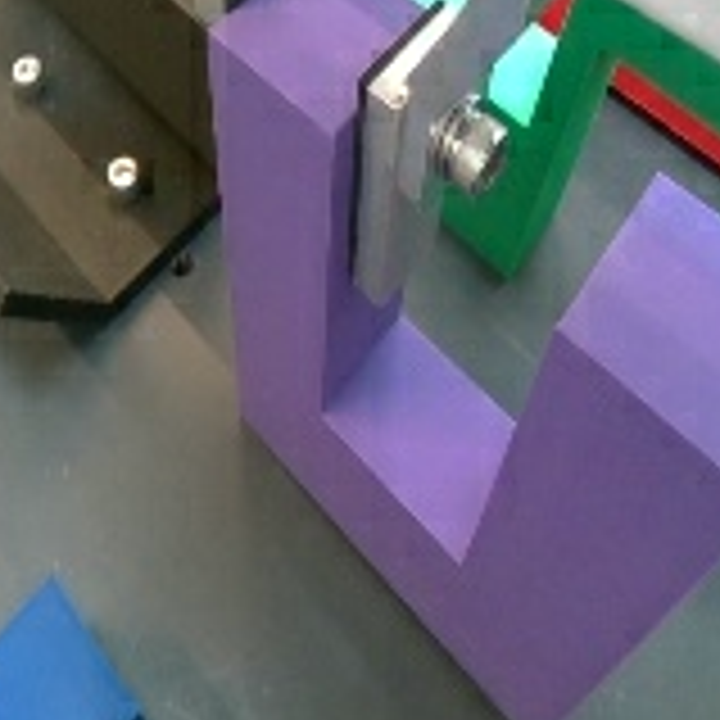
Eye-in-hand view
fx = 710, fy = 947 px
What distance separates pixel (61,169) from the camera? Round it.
9 in

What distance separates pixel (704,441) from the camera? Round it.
4 in

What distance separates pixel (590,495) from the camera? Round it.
5 in

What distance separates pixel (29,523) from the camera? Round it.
7 in

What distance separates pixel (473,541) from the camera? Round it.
6 in

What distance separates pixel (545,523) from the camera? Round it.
5 in

